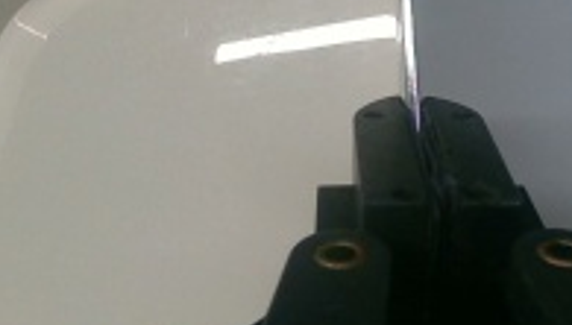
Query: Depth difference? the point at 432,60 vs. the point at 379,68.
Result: by 0.034 m
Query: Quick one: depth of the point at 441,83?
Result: The depth is 0.192 m.
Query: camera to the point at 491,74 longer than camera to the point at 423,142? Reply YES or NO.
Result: YES.
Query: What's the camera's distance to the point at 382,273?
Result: The depth is 0.068 m.
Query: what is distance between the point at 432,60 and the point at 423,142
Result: Roughly 0.112 m.
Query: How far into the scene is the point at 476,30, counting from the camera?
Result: Roughly 0.199 m from the viewpoint.
